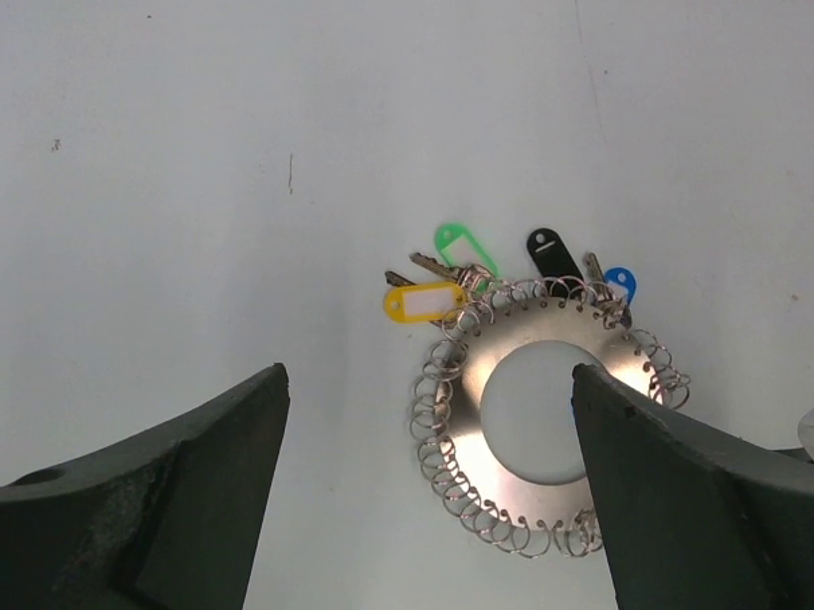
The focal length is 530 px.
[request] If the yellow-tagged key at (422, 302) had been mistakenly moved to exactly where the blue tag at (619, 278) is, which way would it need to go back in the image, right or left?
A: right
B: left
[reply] B
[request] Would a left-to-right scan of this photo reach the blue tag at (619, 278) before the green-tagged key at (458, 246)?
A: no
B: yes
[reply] A
